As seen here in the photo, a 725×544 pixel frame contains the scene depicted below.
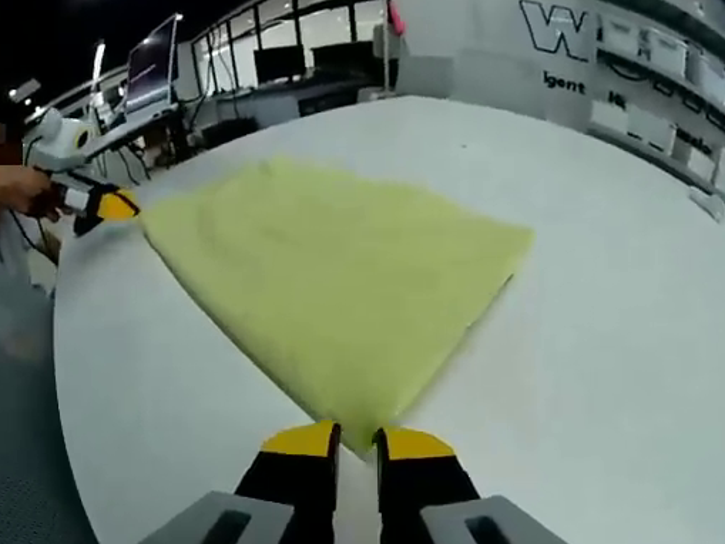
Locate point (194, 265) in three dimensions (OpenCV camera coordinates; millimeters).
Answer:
(-141, -7, 226)

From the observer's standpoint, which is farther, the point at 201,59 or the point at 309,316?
the point at 201,59

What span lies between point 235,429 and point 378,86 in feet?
9.056

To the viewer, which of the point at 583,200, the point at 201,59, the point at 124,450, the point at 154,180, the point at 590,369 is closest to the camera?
the point at 124,450

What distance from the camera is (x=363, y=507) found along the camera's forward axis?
0.094 meters

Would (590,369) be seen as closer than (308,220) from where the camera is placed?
Yes

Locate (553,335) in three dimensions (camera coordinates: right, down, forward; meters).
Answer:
(0.118, 0.037, 0.156)

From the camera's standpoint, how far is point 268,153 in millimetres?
475

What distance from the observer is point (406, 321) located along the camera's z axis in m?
0.165

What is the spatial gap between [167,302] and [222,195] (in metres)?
0.174

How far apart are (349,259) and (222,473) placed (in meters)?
0.156

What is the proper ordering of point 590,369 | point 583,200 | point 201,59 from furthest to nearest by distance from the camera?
1. point 201,59
2. point 583,200
3. point 590,369

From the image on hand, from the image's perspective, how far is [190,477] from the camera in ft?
0.330

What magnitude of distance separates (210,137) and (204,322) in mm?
2835

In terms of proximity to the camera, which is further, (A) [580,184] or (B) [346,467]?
(A) [580,184]

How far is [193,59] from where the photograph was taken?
13.954 feet

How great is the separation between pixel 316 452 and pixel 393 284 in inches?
4.83

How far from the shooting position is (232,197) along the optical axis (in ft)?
1.047

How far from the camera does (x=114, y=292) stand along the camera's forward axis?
0.696 feet

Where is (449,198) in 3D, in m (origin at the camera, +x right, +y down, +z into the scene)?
(0.089, -0.075, 0.292)

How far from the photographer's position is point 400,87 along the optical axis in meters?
2.216

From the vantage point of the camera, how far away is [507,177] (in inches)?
13.50

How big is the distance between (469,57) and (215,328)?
2.603 meters
